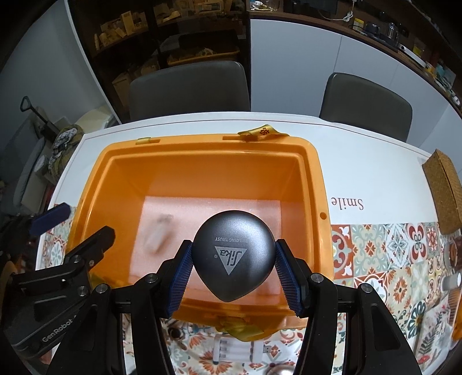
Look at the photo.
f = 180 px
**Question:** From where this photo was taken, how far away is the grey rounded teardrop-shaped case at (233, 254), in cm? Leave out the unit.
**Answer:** 10.2

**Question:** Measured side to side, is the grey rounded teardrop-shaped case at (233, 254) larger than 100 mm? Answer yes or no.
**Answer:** no

